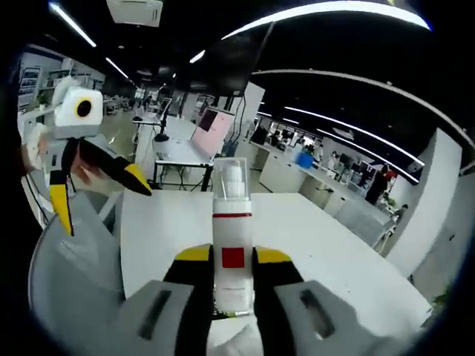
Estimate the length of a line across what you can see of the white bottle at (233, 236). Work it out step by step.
Actual span ≈ 2.8 cm
Opposite edges: (213, 237), (253, 236)
Span in the image = √((253 − 213)² + (237 − 236)²) = 40 px
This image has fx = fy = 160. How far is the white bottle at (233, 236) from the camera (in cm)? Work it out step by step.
Depth = focal length × actual span / span in the image = 160 × 2.8 / 40 = 11.2 cm
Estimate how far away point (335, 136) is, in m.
4.54
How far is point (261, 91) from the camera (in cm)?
447.7
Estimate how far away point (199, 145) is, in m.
0.80
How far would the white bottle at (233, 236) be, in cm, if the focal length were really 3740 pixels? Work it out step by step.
Depth = focal length × actual span / span in the image = 3740 × 2.8 / 40 = 261.8 cm
